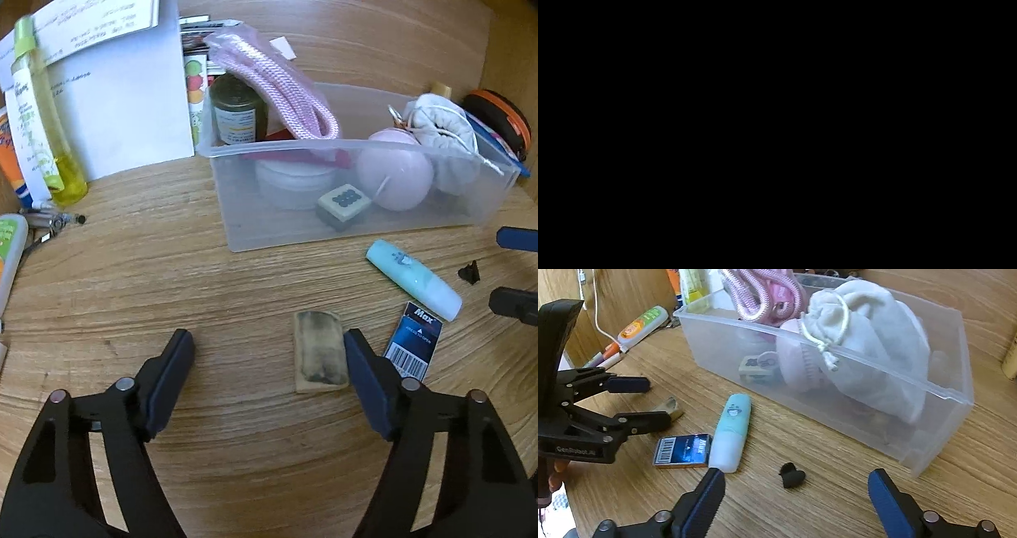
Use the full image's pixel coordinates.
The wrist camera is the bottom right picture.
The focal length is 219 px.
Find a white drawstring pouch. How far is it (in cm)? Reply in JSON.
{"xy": [873, 343], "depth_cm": 11.2}
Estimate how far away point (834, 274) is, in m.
0.272
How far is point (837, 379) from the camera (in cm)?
12.6
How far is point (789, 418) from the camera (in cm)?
18.0
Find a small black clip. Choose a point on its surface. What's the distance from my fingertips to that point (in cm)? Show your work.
Where the fingertips would meet: pixel (797, 475), depth ~ 12.9 cm
Small black clip: pixel (792, 474), depth ~ 13.8 cm
Ahead = object depth - fingertip depth = 13.8 - 12.9 = 0.9 cm
Right of the fingertips ~ -0.3 cm
Down from the fingertips ~ 0.2 cm
Distance = sqrt(ahead**2 + right**2 + down**2) = sqrt(0.9**2 + (-0.3)**2 + 0.2**2) = 1.0 cm
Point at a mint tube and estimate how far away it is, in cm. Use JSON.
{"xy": [731, 436], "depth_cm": 15.3}
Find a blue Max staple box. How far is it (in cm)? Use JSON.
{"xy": [681, 451], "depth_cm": 15.3}
